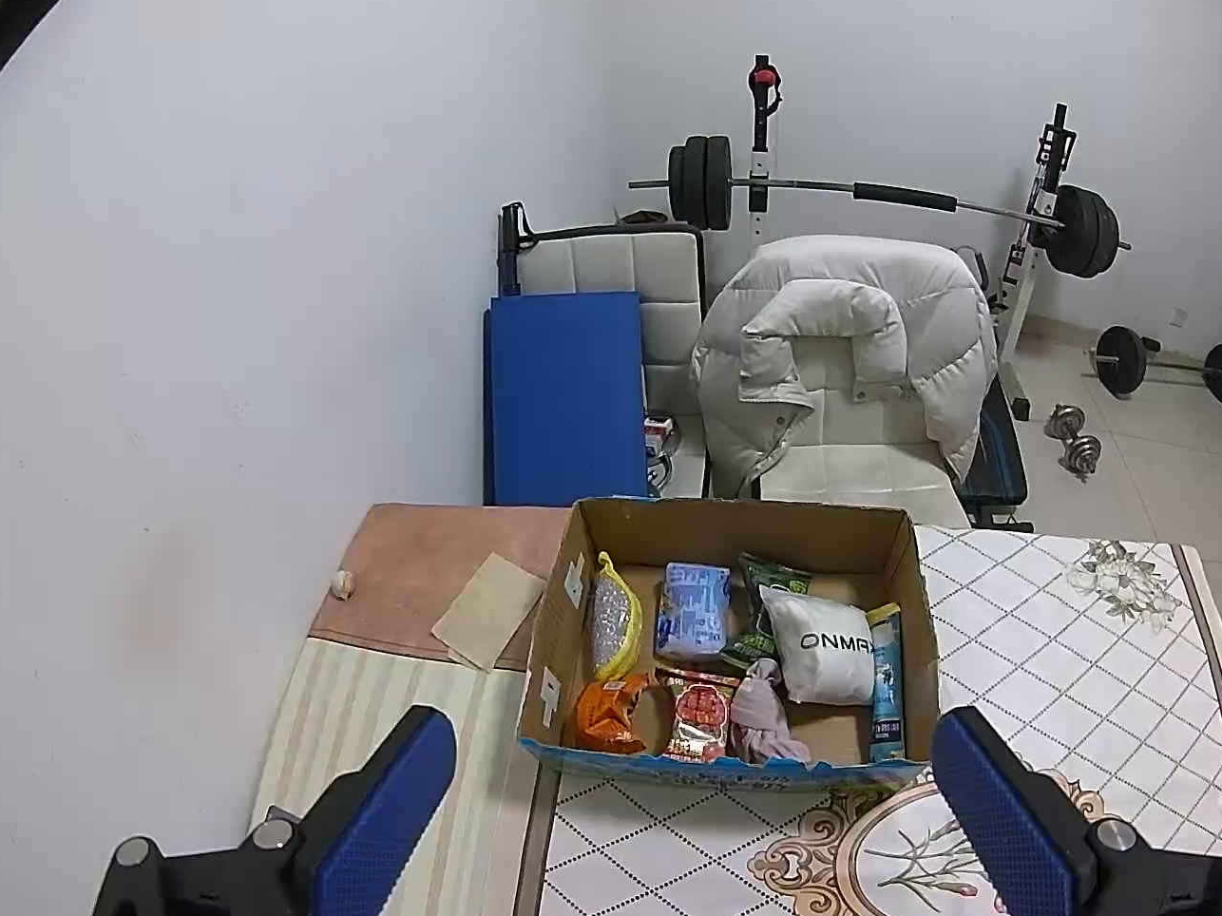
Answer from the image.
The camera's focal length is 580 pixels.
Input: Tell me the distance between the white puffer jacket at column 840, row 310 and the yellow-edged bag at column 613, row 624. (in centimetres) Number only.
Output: 70.4
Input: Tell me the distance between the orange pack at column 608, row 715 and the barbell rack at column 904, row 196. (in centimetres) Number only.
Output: 178.5
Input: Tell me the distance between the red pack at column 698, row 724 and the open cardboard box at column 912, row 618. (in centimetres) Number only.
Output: 22.2
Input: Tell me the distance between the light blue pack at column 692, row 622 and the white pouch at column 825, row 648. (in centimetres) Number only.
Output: 13.7
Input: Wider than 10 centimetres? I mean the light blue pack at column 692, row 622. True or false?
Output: false
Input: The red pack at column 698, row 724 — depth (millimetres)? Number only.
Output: 507
